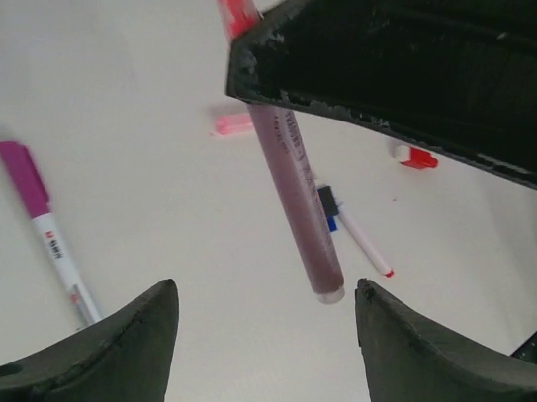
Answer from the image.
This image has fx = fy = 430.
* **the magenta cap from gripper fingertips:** 16.1 centimeters
